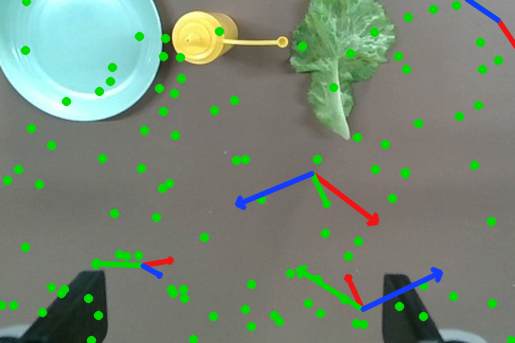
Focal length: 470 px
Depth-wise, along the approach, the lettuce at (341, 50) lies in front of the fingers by 398 mm.
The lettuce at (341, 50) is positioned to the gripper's right.
